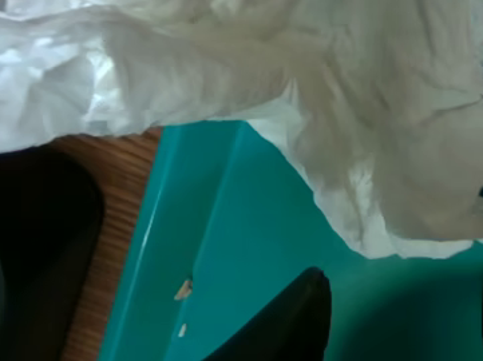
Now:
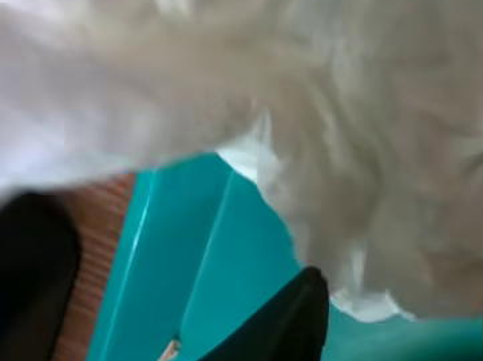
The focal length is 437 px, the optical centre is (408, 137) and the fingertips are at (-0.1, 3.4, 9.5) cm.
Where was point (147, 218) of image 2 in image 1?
[168, 179]
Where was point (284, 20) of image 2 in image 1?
[294, 18]
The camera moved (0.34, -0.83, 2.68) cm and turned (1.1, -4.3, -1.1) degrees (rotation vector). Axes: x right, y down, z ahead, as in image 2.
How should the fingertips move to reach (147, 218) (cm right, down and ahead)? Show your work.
Same point in image 1: (168, 179)
Lens distortion: small
Corrected for the turn = (168, 179) rotated by (-1.1, 4.3, 1.1) degrees = (208, 182)
Shift in x = 208 − 147 = 61 px
Pixels from centre = 208 − 408 = -200 px
Depth = (focal length × move right − pixels from centre × move ahead) / shift = (437 × 0.34 − (-200) × 2.68) / 61 = (148.58 − (-536)) / 61 = 684.58 / 61 = 11.2 cm
Right of the camera = (x − centre x) × depth / focal length = (147 − 408) × 11.2 / 437 = -6.7 cm
Down from the camera = (y − centre y) × depth / focal length = (218 − 137) × 11.2 / 437 = 2.1 cm
Offset = (right, down, depth) − fingertips = (-6.7, 2.1, 11.2) − (-0.1, 3.4, 9.5) = (-6.6, -1.3, 1.7) cm
Between the fingers? no
